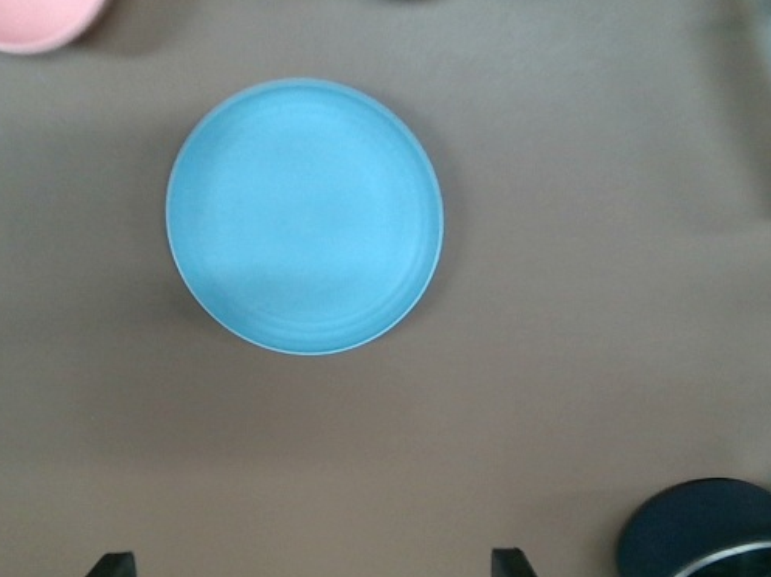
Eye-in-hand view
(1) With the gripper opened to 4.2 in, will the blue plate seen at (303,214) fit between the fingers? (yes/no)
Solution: no
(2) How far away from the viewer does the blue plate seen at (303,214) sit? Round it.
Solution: Maybe 45 cm.
